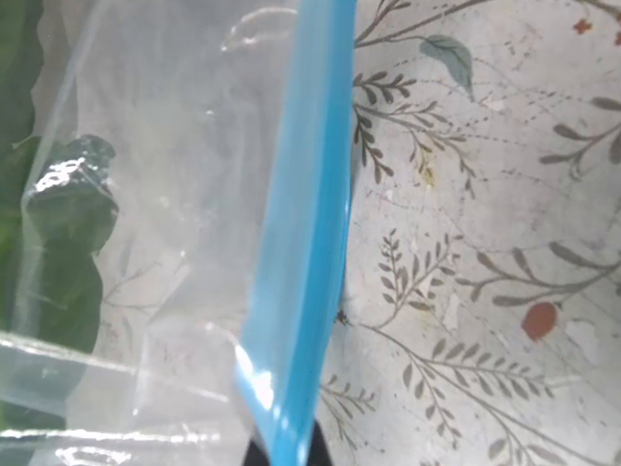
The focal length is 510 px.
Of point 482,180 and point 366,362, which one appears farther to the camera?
point 366,362

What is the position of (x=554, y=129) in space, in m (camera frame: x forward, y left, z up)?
(0.139, -0.067, 0.027)

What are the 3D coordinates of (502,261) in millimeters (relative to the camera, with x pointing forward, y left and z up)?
(151, -55, -7)

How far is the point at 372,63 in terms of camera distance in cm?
18.3

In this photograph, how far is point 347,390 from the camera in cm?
19.3

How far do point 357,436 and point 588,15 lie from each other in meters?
0.14

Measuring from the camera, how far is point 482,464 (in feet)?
0.52

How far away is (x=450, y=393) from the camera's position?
164mm

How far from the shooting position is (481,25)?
152 millimetres

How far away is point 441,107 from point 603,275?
0.06 m

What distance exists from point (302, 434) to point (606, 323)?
86 millimetres

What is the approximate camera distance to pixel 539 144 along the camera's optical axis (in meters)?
0.14

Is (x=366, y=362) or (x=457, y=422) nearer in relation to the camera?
(x=457, y=422)

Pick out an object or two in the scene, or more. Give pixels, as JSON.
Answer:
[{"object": "blue zip strip", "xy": [312, 105]}]

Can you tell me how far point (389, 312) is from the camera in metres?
0.18

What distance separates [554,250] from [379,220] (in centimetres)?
5.9

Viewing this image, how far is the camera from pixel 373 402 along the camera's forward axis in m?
0.18
